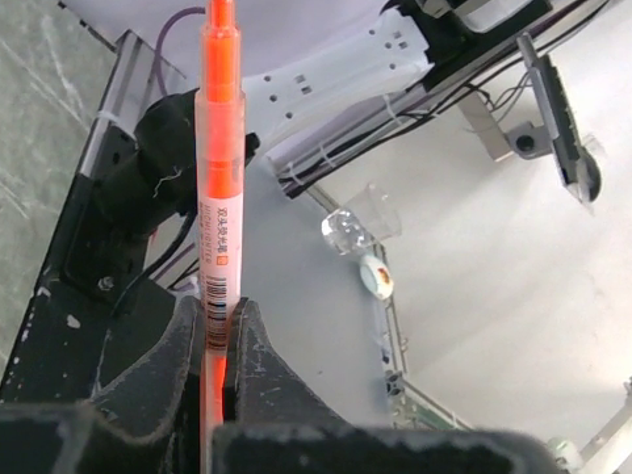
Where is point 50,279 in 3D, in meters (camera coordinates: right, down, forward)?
(-0.201, 0.032, 0.409)

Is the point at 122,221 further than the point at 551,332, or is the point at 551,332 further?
the point at 551,332

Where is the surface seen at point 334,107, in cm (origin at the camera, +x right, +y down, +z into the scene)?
(1.4, -10.5, 46.4)

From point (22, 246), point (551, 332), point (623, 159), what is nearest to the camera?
point (22, 246)

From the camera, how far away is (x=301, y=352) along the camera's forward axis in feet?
2.137

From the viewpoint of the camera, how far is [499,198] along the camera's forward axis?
1.218 m

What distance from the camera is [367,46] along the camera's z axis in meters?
0.473

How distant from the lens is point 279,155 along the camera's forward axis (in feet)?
2.732

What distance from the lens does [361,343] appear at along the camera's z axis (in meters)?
0.791

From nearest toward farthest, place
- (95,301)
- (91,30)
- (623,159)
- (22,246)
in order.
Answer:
(22,246) < (95,301) < (91,30) < (623,159)

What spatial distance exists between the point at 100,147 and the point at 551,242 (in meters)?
1.118

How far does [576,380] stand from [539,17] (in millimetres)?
1665

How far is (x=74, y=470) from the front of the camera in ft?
0.105

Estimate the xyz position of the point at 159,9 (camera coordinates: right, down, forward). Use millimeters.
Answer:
(-189, -274, 668)

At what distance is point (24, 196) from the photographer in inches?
16.71

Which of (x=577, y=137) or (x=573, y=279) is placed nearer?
(x=577, y=137)

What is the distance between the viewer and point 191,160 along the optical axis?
16.46 inches

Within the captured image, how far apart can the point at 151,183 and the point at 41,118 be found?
13.3 cm

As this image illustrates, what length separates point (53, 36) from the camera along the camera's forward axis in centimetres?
55.2

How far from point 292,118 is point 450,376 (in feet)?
5.087

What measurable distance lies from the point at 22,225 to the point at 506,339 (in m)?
1.518

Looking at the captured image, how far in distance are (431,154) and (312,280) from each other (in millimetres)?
447

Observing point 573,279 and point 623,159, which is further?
point 573,279
